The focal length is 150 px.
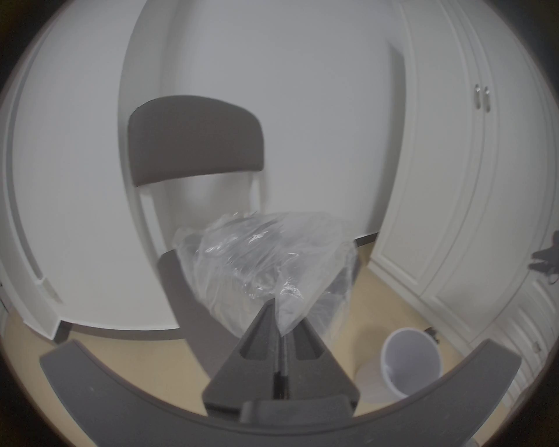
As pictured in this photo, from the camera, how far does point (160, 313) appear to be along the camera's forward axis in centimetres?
38.3

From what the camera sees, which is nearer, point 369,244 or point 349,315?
point 349,315

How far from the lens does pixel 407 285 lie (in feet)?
2.072

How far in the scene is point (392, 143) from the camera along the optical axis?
798 mm

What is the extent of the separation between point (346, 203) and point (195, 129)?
33.28 inches

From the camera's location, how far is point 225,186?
572 millimetres

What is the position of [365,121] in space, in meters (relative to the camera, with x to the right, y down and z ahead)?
(0.485, -0.571, 0.664)

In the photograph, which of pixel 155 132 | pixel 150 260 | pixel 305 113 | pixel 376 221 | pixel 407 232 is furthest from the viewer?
pixel 376 221

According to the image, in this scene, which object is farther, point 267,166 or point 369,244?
point 369,244

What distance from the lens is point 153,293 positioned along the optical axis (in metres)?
0.345

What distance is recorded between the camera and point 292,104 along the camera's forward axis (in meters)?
0.521

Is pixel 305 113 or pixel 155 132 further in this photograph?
pixel 305 113

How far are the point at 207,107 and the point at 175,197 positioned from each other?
0.366 metres

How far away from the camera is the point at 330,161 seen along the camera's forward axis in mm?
702

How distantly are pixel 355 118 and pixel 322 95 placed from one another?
9.25 inches

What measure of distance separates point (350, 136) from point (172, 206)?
2.970 ft

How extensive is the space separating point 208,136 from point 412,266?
40.33 inches

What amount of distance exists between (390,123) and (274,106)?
795mm

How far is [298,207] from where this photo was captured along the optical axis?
2.468 feet

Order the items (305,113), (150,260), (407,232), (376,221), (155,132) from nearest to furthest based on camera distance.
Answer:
(155,132), (150,260), (305,113), (407,232), (376,221)

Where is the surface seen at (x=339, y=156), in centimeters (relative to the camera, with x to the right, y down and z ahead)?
(31.7, -34.9, 71.0)

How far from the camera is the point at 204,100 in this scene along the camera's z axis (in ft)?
0.923

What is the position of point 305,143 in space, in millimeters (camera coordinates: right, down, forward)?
(119, -358, 619)
